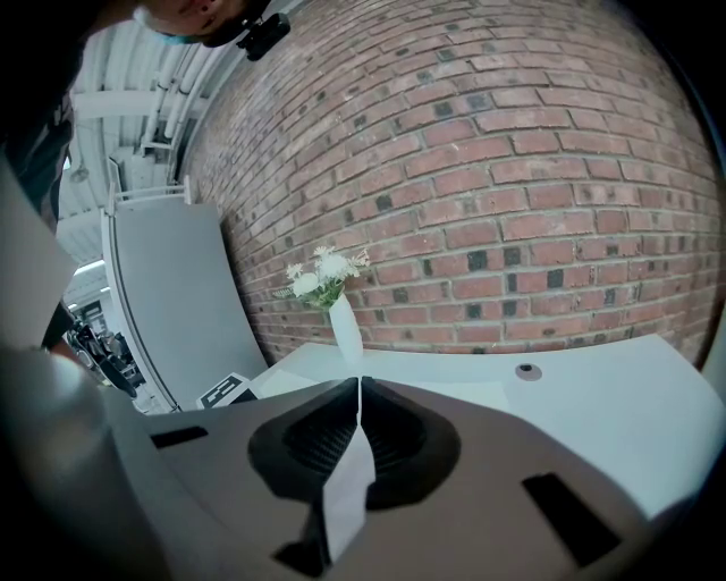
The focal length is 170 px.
**Question:** Using depth, how far is the spot at pixel [463, 170] from the spot at pixel [361, 276]? Give it in inches. Answer in JSON.
**Answer:** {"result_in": 14.0}

**Question:** Point to the white vase. Answer in JSON.
**Answer:** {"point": [344, 330]}

